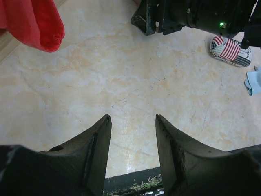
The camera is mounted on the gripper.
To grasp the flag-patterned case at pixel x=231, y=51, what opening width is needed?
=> roughly 6 cm
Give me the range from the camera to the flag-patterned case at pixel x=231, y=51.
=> roughly 43 cm
